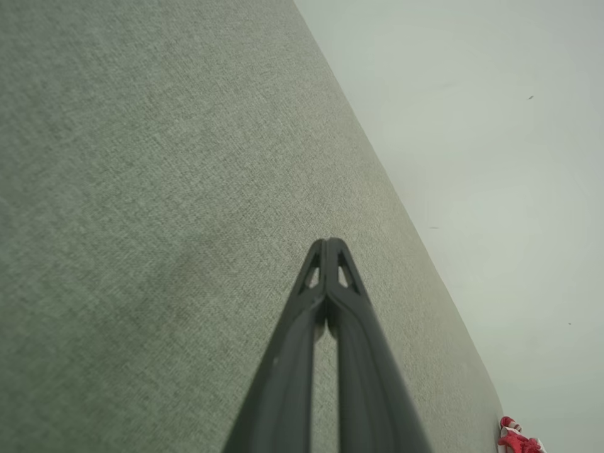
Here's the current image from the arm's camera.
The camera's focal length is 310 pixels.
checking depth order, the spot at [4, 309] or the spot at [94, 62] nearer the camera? The spot at [4, 309]
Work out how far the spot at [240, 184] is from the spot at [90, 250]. 7.5 cm
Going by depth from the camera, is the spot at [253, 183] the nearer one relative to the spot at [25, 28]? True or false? False
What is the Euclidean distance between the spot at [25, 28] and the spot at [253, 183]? 10.6 cm
